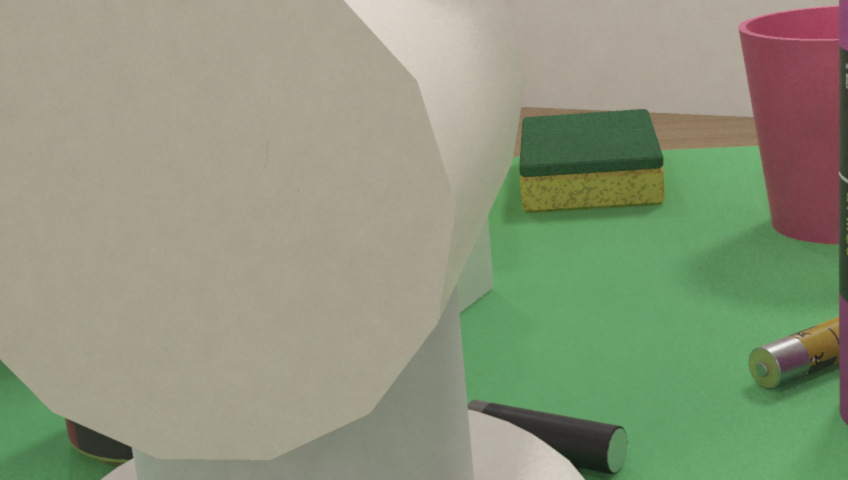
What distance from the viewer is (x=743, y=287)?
54.0 centimetres

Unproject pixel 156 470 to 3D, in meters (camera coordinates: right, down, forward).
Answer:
(-0.057, 0.049, 0.294)

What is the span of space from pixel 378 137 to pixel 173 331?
0.055m

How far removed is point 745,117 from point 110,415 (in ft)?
12.943

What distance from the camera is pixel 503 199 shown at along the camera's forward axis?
2.259 feet

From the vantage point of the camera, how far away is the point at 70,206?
9.92 inches

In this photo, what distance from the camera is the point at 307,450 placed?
28.0 centimetres

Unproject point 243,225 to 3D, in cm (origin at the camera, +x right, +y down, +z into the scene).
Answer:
(-3.2, -0.3, 24.7)

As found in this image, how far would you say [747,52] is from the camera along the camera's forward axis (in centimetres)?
57.7

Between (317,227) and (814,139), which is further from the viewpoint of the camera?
(814,139)

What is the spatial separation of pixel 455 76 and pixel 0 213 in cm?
8.9

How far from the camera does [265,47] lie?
0.236m

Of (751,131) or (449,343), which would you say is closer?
(449,343)

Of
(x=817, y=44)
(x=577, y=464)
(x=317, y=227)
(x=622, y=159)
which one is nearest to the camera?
(x=317, y=227)

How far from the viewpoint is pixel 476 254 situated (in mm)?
548

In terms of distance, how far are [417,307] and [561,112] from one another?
4.141 m

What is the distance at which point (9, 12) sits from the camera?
0.242 metres
